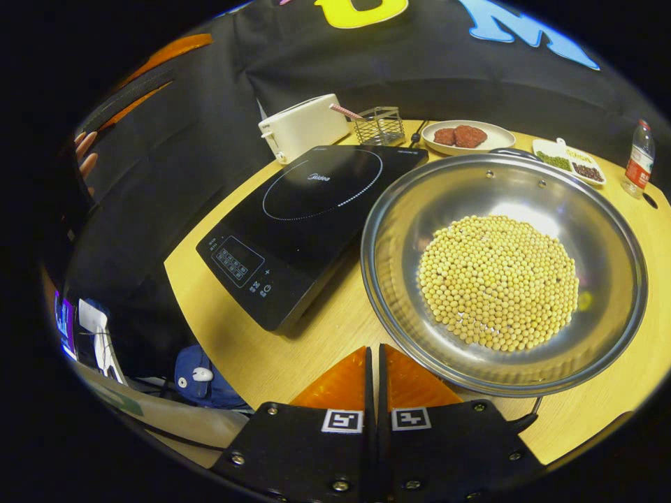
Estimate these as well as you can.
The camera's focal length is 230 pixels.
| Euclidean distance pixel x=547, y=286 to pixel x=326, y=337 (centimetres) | 22 |
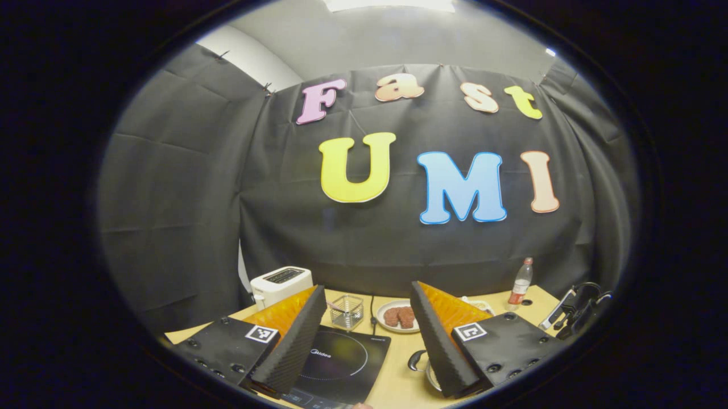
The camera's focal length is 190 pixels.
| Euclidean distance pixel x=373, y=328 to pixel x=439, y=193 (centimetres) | 60 |
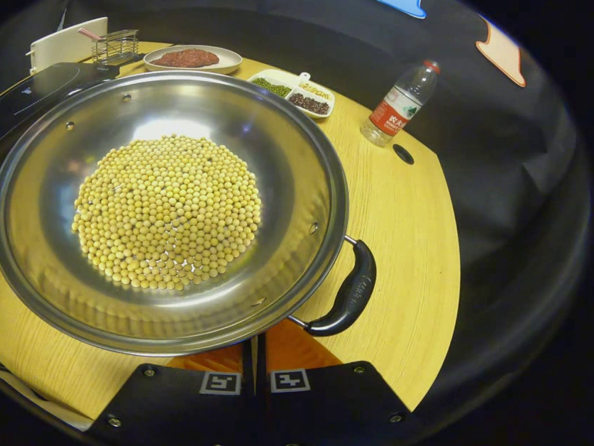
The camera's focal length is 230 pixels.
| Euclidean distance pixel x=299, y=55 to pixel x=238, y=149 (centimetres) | 41 |
